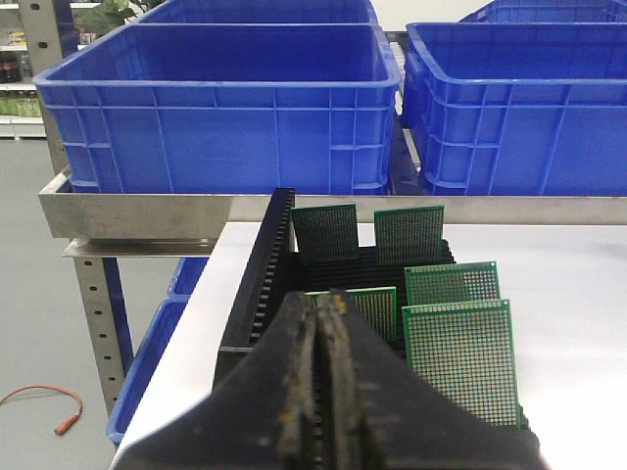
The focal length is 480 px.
- what depth is the surface at <177, 294> at
a: 1941 mm
b: 1046 mm
- b: 1046 mm
- distance from camera to the surface at <483, 297>?
a: 163 mm
b: 623 mm
c: 318 mm
- c: 318 mm
- Checking: how far is the surface at <554, 339> from my camera right now?
a: 733 mm
b: 406 mm
- b: 406 mm
- Please give distance of the surface at <177, 294> from the surface at <275, 147>.
a: 411 mm
b: 830 mm
c: 584 mm
d: 289 mm
- c: 584 mm
- Let me know the depth of the surface at <145, 104>.
a: 376 mm
b: 1218 mm
c: 823 mm
d: 556 mm
- d: 556 mm
- Is the surface at <184, 71> less than 460 mm from the camera?
a: No
b: Yes
- a: No
- Measure how far the surface at <579, 72> and the surface at <184, 71> are from each other.
a: 1486 mm
b: 680 mm
- b: 680 mm
- The surface at <579, 72> vs the surface at <275, 147>: is the first one farther from the camera?
a: Yes
b: No
- a: Yes
